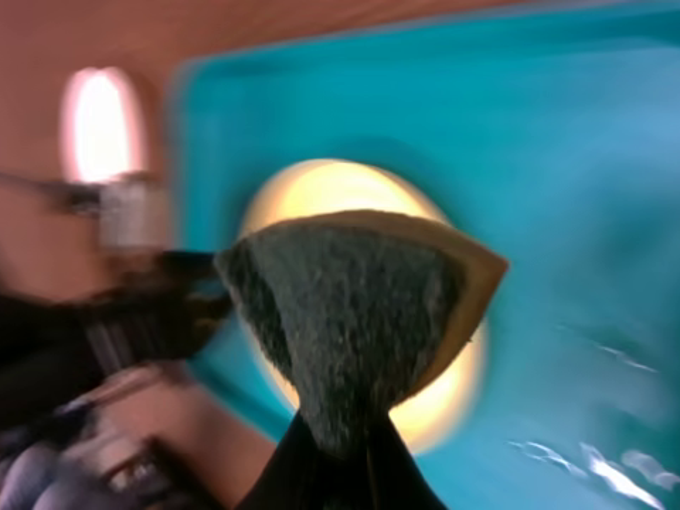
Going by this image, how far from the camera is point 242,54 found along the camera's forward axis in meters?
0.34

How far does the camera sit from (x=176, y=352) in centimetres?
29.8

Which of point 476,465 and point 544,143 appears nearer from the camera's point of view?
point 544,143

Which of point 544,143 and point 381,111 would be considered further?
point 381,111

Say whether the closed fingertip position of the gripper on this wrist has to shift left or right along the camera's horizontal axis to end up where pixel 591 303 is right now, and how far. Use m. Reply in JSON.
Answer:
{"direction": "right", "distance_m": 0.113}

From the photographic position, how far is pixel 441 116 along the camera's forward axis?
0.24 meters

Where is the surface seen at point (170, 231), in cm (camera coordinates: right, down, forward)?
(-16.7, -2.3, 45.3)

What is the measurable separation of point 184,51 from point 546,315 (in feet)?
1.18

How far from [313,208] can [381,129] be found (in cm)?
7.5

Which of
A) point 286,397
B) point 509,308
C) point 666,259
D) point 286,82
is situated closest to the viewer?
point 666,259

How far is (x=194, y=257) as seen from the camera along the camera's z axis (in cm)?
31.6

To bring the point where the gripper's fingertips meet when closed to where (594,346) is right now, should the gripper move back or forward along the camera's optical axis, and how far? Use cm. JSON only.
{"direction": "forward", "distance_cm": 11.2}

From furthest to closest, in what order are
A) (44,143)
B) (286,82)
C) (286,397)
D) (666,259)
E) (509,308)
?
(44,143), (286,397), (286,82), (509,308), (666,259)

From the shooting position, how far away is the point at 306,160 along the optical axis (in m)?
0.31

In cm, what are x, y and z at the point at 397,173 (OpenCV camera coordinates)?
(3.3, -4.7, 26.6)

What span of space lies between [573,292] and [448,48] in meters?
0.14

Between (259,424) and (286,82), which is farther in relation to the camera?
(259,424)

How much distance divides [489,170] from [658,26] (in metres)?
0.09

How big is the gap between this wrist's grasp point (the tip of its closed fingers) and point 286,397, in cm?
28.3

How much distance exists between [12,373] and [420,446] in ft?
0.78

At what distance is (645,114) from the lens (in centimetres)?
18.2

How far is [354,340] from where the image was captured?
0.08m

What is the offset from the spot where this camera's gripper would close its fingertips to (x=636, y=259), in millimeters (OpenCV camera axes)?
(124, -32, 96)

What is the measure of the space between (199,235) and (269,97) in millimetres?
152

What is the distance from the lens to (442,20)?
23.2 centimetres

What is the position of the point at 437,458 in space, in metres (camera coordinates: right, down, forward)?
(0.058, 0.122, 0.275)

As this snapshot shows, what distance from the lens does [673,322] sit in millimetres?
185
